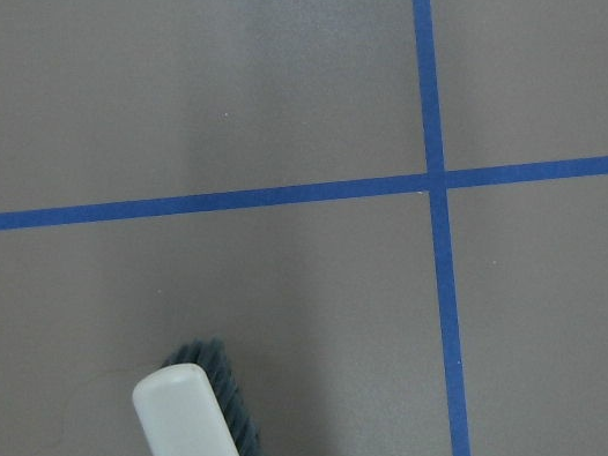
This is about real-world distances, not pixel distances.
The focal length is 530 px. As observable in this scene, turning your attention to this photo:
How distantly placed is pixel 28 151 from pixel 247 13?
0.151 m

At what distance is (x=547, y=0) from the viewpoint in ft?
0.962

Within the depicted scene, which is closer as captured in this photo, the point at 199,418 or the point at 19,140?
the point at 199,418

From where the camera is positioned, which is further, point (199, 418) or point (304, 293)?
point (304, 293)

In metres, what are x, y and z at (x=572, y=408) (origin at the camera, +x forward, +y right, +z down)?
(0.298, 0.151, 0.101)

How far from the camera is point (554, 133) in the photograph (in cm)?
29.6

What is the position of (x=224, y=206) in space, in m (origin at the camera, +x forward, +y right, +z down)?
(0.310, -0.046, -0.013)

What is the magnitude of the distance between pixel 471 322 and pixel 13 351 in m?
0.266

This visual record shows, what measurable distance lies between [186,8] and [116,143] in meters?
0.088

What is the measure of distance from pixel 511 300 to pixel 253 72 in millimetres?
196

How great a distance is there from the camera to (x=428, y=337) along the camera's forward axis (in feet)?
0.993

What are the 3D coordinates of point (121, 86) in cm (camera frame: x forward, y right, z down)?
(31.1, -10.5, -8.3)

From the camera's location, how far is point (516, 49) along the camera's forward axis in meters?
0.296

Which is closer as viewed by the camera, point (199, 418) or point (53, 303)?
point (199, 418)

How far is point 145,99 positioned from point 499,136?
0.670ft

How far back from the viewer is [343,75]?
0.992 feet

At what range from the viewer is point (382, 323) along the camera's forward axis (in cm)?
30.4

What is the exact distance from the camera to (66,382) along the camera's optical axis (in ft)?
1.045

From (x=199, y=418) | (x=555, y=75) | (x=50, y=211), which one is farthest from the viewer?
(x=50, y=211)

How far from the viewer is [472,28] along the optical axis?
297mm

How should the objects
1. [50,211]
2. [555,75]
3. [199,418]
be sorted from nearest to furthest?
1. [199,418]
2. [555,75]
3. [50,211]

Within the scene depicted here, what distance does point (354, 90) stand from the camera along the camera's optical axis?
302 millimetres

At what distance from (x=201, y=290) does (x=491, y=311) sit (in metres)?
0.166
